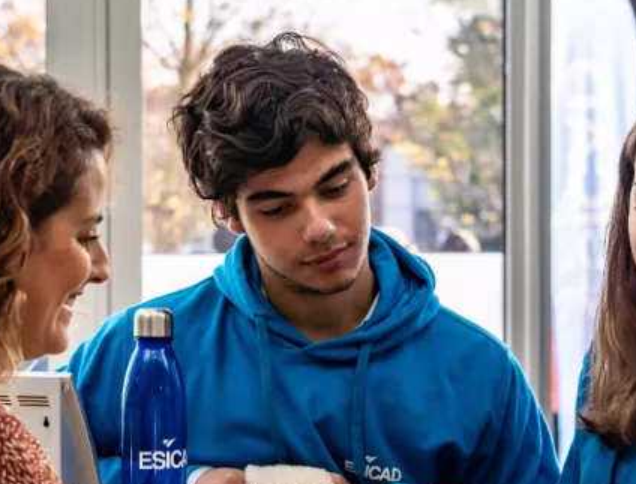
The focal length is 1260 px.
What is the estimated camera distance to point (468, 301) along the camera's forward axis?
3404 mm

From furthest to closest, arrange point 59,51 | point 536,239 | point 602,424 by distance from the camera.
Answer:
1. point 536,239
2. point 59,51
3. point 602,424

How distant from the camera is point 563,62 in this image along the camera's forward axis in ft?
11.2

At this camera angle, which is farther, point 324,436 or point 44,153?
point 324,436

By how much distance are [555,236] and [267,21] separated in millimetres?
974

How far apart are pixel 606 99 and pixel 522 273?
1.94ft

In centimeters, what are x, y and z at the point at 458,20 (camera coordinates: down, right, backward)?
(-61, 38, -346)

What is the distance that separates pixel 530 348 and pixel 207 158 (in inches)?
57.6

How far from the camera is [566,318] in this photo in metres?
3.41

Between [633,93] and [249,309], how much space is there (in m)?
1.87

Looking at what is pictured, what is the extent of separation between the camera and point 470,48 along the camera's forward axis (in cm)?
347

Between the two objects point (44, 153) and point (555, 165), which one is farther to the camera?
point (555, 165)

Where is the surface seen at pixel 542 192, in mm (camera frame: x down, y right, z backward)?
(-129, 584, -3278)

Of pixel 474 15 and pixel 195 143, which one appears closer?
pixel 195 143

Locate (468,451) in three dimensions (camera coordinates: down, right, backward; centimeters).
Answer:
(35, 25, -211)

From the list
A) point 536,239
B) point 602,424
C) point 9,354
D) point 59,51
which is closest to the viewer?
point 9,354

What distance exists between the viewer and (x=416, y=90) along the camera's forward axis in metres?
3.53

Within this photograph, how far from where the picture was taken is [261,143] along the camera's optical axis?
2.06m

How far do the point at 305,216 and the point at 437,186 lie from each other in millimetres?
1570

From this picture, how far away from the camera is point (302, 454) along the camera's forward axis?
2.08 meters

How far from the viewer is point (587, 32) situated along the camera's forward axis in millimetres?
3461

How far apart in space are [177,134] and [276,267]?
0.35 m

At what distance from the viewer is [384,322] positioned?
7.04ft
